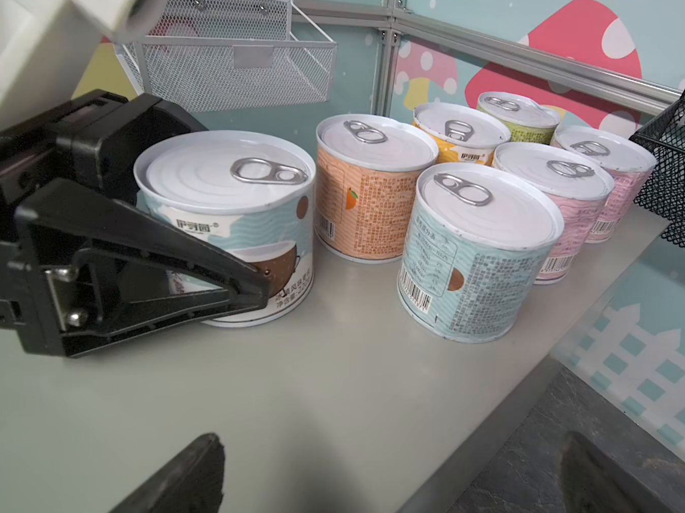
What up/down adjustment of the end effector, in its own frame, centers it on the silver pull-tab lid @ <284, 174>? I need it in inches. Go 1.9 in up.
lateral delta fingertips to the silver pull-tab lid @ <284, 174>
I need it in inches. About 1.9 in left, I think.
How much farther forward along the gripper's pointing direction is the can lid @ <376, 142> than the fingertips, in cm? Close to 15.7 cm.
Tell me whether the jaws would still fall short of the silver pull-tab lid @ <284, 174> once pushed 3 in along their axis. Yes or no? yes
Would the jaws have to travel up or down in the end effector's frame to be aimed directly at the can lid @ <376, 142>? You'd move up.
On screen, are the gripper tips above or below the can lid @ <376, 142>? In the photo, the gripper tips are below the can lid @ <376, 142>.
